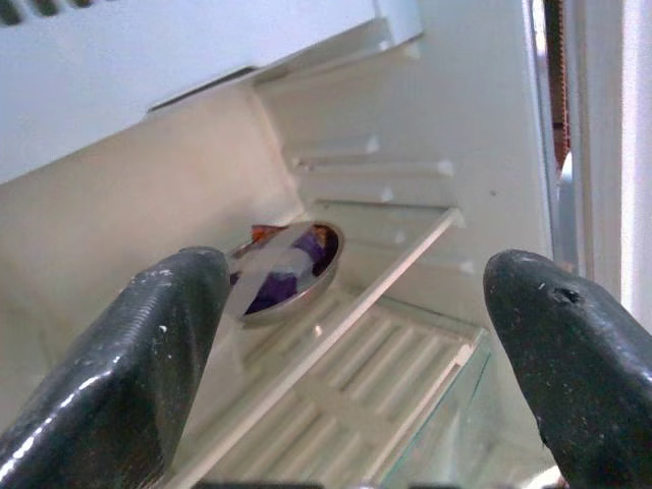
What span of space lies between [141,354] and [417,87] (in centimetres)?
37.5

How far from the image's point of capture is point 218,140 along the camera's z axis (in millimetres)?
518

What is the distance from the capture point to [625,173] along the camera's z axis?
0.312m

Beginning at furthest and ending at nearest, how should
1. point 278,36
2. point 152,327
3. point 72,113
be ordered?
point 278,36
point 72,113
point 152,327

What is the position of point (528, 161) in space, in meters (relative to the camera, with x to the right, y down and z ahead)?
(0.172, -0.071, 0.360)

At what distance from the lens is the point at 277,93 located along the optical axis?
514 millimetres

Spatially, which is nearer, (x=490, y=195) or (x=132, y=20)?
(x=132, y=20)

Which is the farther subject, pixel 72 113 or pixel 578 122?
pixel 578 122

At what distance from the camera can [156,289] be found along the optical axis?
0.070 m

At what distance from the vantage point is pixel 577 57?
289 millimetres

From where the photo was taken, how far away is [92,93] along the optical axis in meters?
0.191

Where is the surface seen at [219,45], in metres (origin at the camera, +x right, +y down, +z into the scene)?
(-0.061, -0.109, 0.230)

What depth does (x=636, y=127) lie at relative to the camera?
294 millimetres

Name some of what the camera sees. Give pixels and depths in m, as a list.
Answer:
- covered bowl (289,270): 0.392 m

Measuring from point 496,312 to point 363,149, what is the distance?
398 millimetres

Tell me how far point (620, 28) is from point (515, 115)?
3.58 inches

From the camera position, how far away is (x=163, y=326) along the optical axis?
0.066 metres
